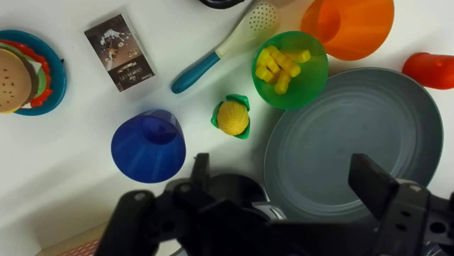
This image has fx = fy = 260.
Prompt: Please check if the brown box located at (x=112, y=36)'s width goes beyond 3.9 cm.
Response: yes

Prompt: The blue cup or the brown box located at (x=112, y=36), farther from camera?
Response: blue cup

